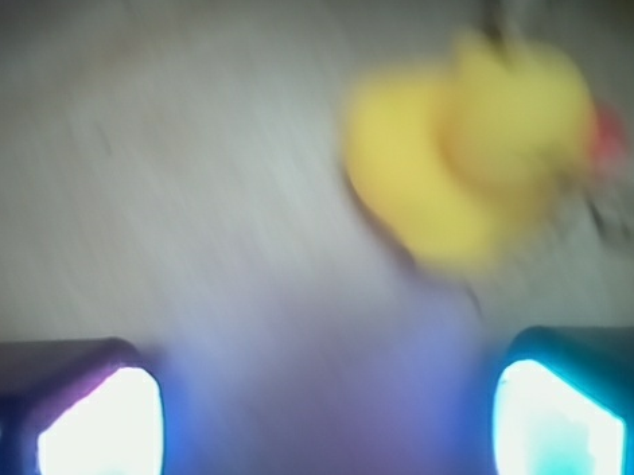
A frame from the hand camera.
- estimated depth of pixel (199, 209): 7.0 centimetres
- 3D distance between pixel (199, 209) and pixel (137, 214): 1.0 centimetres
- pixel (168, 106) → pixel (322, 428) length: 5.7 centimetres
